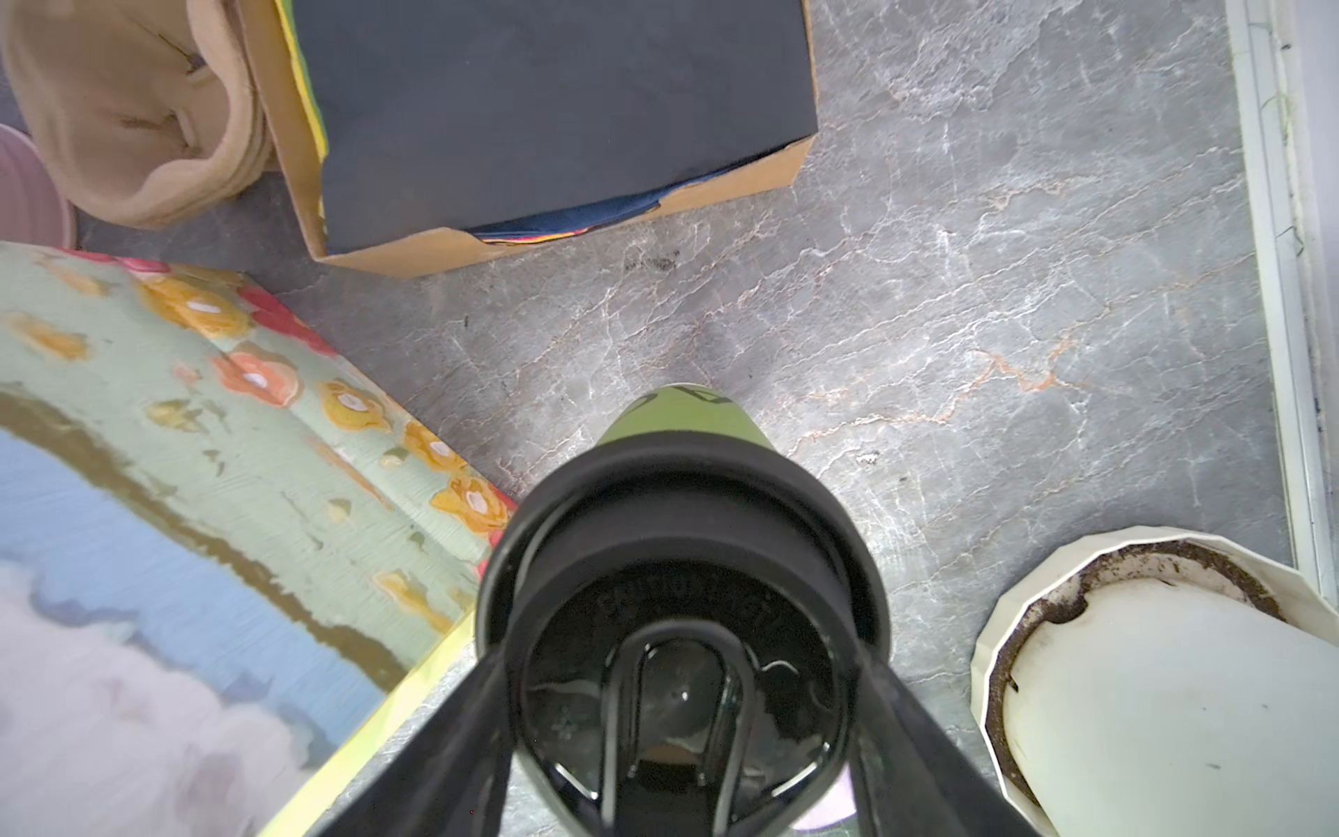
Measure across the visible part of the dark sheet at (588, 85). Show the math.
Real size ~ 19.2 cm
Opposite edges: (324, 125), (808, 52)
Size in the image = sqrt((808 - 324)**2 + (125 - 52)**2) = 489 px
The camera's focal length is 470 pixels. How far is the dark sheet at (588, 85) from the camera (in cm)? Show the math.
Depth = focal length * real size / size in the image = 470 * 19.2 / 489 = 18.5 cm
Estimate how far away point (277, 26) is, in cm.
19.3
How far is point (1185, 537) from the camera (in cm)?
21.9
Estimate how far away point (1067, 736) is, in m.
0.202
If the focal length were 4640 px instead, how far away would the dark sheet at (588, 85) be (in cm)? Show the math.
Depth = focal length * real size / size in the image = 4640 * 19.2 / 489 = 182.2 cm
